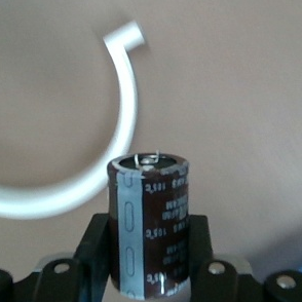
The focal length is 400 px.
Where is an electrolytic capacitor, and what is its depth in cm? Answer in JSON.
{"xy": [150, 210], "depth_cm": 13.2}
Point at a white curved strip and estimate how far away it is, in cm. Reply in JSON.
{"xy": [36, 194], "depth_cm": 30.1}
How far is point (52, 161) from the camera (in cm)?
30.6
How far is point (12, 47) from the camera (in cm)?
29.1
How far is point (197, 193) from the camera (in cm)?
31.5
